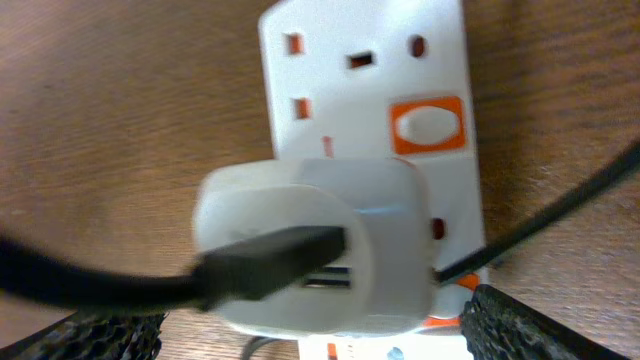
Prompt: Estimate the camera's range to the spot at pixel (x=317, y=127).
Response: 0.110 metres

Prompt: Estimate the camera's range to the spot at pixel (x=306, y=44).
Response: 0.110 metres

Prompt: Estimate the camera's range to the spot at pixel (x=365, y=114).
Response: 0.103 metres

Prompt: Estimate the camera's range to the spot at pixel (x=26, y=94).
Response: 0.224 metres

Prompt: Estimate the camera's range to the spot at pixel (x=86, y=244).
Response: 0.208 metres

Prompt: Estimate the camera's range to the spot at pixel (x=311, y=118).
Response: 0.110 metres

